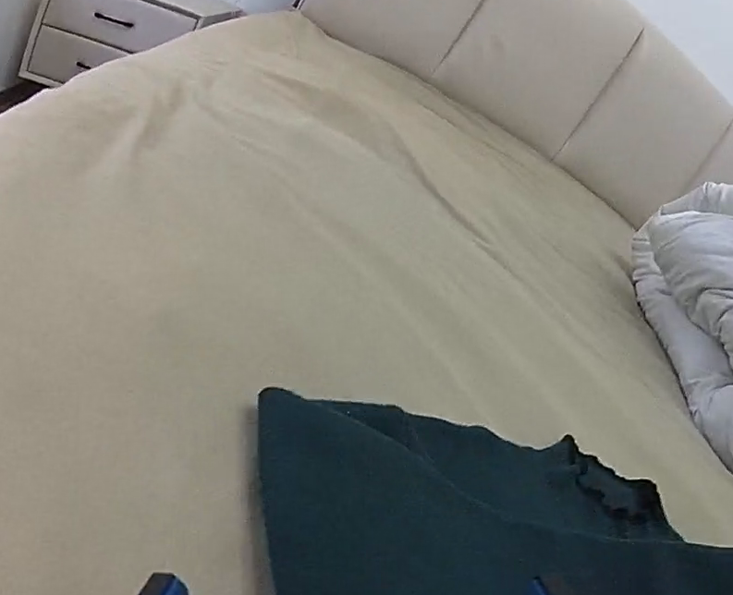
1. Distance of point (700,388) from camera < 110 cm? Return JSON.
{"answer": true}
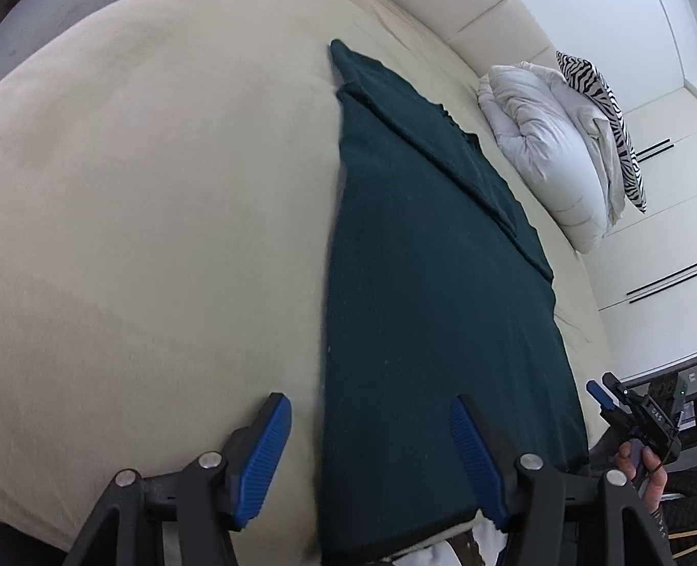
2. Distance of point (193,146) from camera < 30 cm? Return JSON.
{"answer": true}
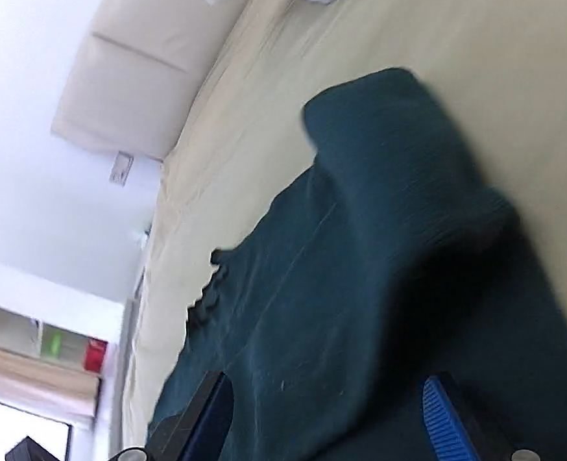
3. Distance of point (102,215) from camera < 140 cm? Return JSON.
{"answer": false}
